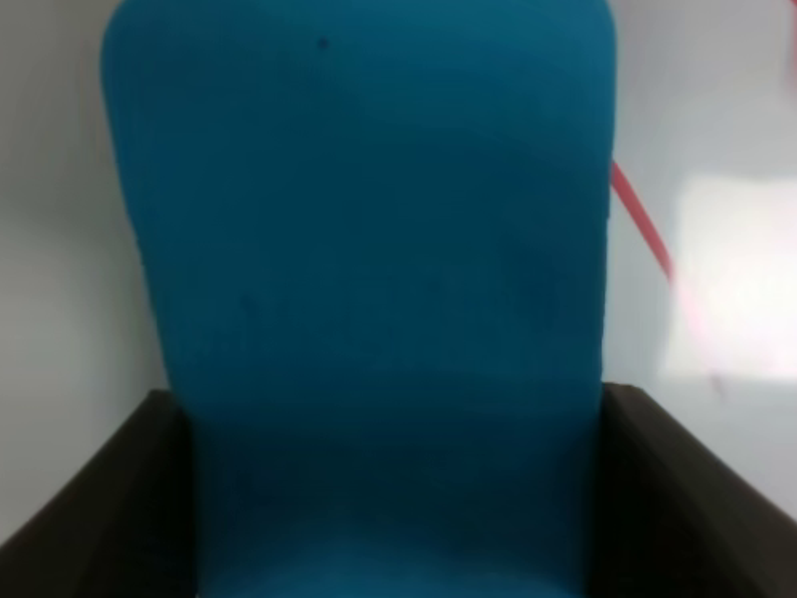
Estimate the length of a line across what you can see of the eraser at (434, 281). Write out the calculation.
Actual size ≈ 5.3 cm
Edges: (148, 281), (605, 281)
Size in pixels = 605 − 148 = 457 px
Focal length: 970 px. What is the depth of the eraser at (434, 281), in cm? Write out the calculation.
Depth = focal length × actual size ÷ size in pixels = 970 × 5.3 ÷ 457 = 11.2 cm
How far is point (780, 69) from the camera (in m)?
0.163
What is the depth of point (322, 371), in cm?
11.5
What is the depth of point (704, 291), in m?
0.170
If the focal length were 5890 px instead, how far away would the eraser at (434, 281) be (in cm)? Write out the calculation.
Depth = focal length × actual size ÷ size in pixels = 5890 × 5.3 ÷ 457 = 68.3 cm
